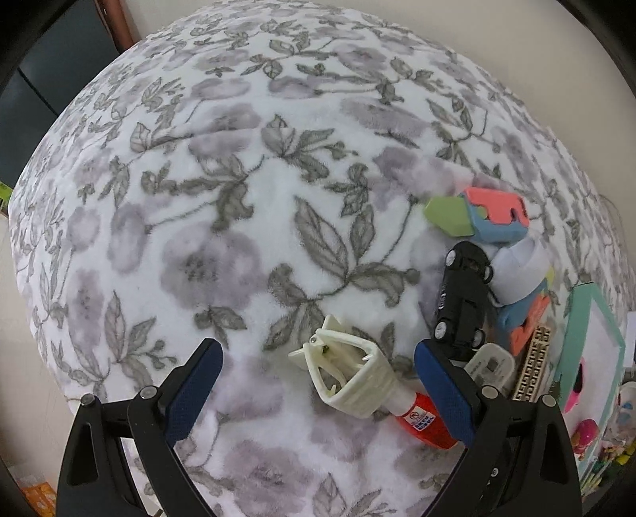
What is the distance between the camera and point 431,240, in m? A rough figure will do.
0.16
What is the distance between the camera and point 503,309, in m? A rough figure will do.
0.13
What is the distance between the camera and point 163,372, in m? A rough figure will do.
0.13
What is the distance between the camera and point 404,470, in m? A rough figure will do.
0.13
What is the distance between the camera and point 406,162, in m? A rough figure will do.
0.17
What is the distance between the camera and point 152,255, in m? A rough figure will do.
0.15
